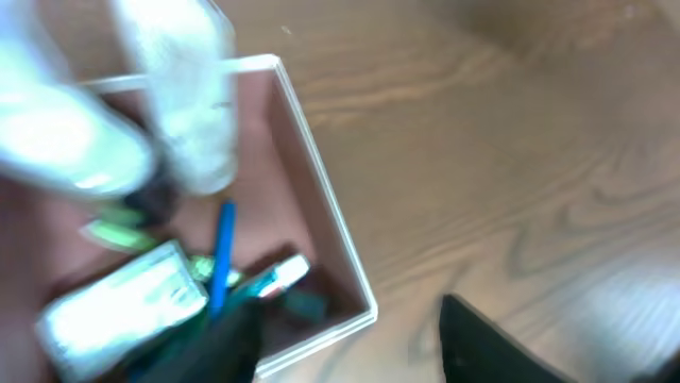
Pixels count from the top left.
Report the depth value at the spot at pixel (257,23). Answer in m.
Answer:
0.361 m, roughly.
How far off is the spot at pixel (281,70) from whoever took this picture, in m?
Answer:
Looks like 0.244 m.
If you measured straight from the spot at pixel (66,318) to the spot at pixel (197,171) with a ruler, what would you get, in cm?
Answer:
11.8 cm
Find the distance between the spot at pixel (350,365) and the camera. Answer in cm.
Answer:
The spot at pixel (350,365) sits about 28.1 cm away.
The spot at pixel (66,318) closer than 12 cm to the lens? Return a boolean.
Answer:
false
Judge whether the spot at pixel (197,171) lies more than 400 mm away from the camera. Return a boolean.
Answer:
false
